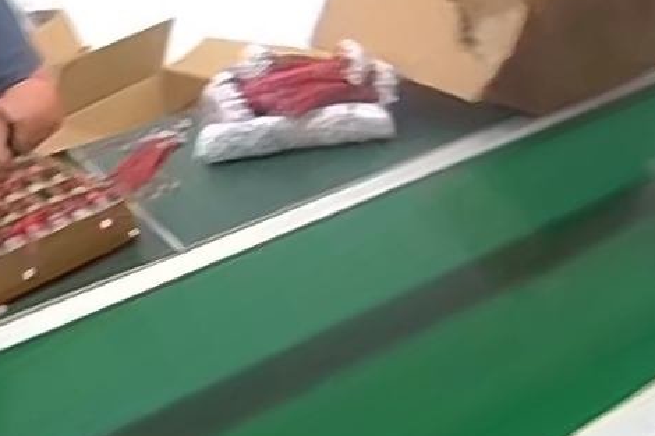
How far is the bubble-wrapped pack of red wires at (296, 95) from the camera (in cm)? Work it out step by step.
Opposite edges: (201, 111), (397, 83)
True span ≈ 28.5 cm
Span in pixels = sqrt((397 - 201)^2 + (111 - 83)^2) = 198 px
Focal length ≈ 830 px
Depth = focal length * true span / span in pixels = 830 * 28.5 / 198 = 119.5 cm
